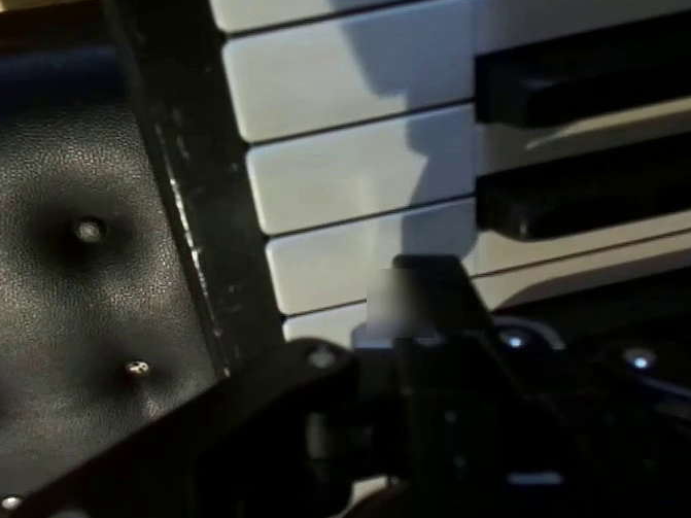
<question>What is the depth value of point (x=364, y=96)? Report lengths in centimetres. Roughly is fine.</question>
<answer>Somewhere near 15 cm.</answer>
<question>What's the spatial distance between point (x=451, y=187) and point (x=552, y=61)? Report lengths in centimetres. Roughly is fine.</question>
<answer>They're about 3 cm apart.</answer>
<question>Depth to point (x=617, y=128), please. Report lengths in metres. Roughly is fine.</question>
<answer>I'd say 0.17 m.</answer>
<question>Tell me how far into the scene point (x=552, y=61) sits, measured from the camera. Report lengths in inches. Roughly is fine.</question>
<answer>6 in from the camera.</answer>
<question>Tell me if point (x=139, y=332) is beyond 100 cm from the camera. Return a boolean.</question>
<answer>False</answer>
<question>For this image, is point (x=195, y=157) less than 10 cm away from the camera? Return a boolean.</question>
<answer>False</answer>
